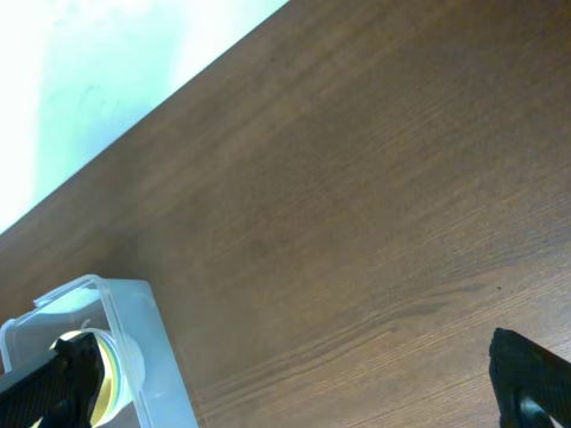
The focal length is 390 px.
**Question:** ok so the spot at pixel (102, 319) and the spot at pixel (50, 44), which one is further away from the camera in this shot
**Answer:** The spot at pixel (102, 319).

**Question:** For this image, determine the depth of the spot at pixel (425, 239). Report lengths in cm.
**Answer:** 41.1 cm.

**Question:** Does the spot at pixel (2, 277) lie farther from the camera than the spot at pixel (305, 177)?
**Answer:** Yes.

**Question:** What's the camera depth reading for the spot at pixel (242, 142) (cm)?
**Answer:** 50.8 cm.

**Question:** What depth does the camera see the spot at pixel (208, 259) at (cm)?
**Answer:** 50.7 cm.

**Question:** If you measured straight from the spot at pixel (208, 259) to the spot at pixel (425, 239) with a ruler, what would you get (cm)?
**Answer:** 26.9 cm.

